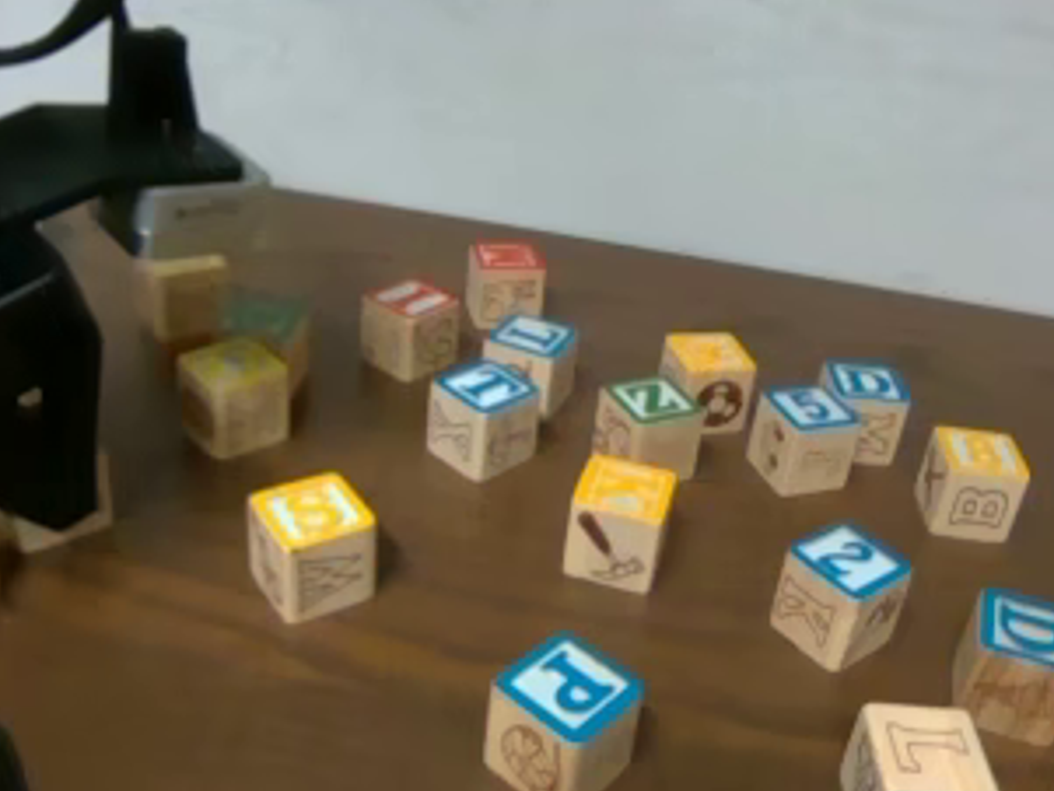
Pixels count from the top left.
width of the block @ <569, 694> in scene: 0.04 meters.
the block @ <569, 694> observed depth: 0.30 meters.
